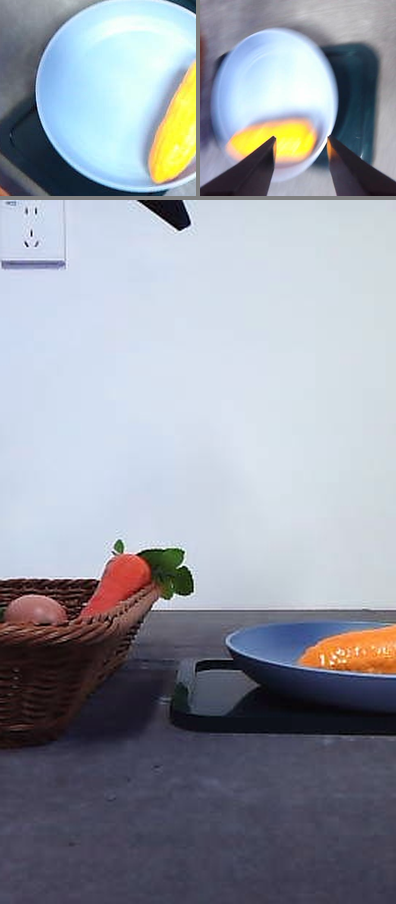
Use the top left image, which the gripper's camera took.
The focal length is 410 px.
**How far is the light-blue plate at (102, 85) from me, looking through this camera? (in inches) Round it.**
17 inches

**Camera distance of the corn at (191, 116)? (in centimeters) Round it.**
38 centimeters

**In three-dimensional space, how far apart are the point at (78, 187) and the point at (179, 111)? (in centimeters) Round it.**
12 centimeters

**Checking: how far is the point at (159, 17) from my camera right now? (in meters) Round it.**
0.45 meters

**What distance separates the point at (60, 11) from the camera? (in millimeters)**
470 millimeters

